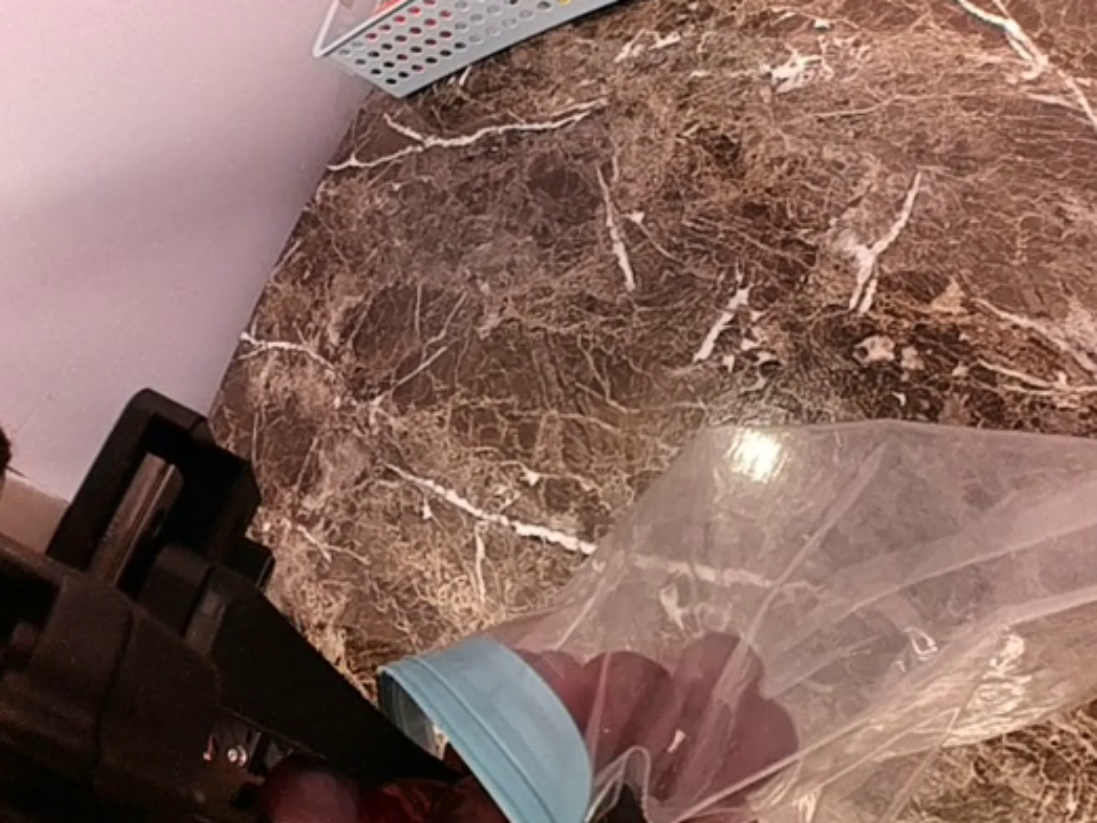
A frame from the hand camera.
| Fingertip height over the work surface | 18 cm |
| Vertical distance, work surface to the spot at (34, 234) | 20 cm |
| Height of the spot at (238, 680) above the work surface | 21 cm |
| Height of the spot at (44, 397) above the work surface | 13 cm |
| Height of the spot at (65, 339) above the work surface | 13 cm |
